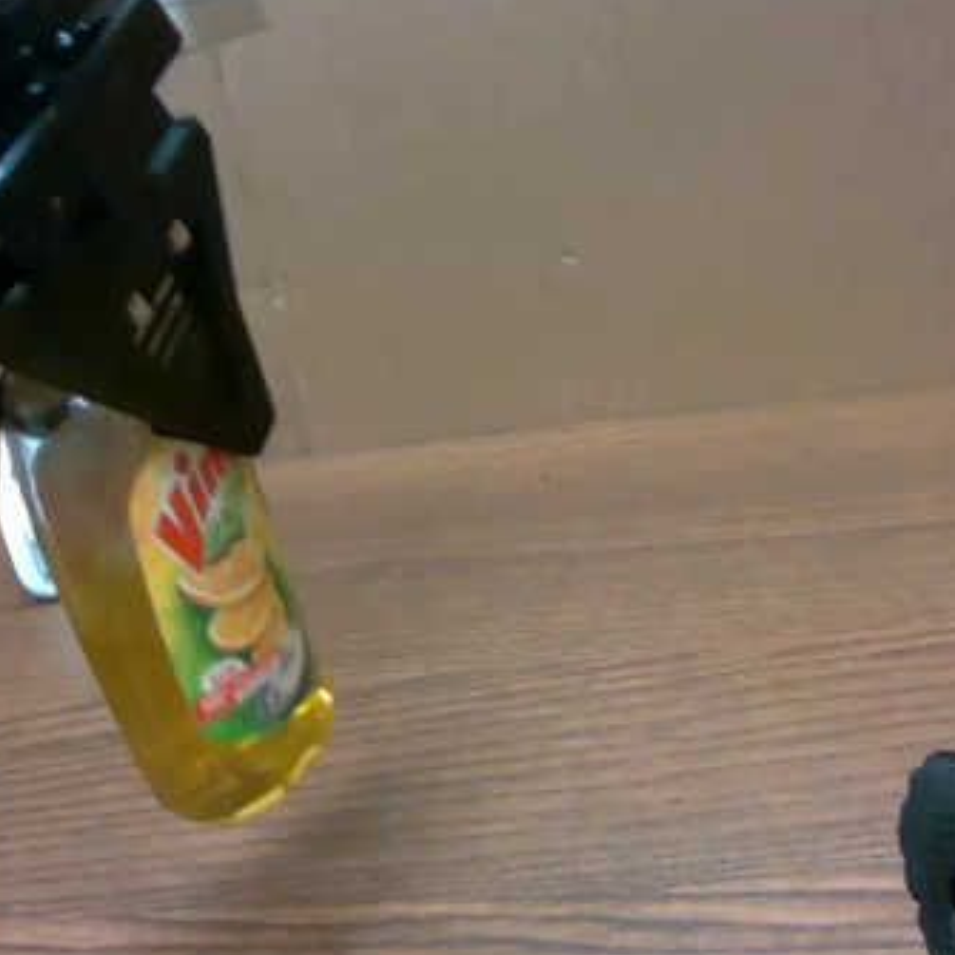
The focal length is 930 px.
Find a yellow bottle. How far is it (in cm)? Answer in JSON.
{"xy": [149, 511], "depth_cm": 21.5}
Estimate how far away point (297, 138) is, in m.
0.57
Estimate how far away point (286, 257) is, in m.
0.61
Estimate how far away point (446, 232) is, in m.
0.59
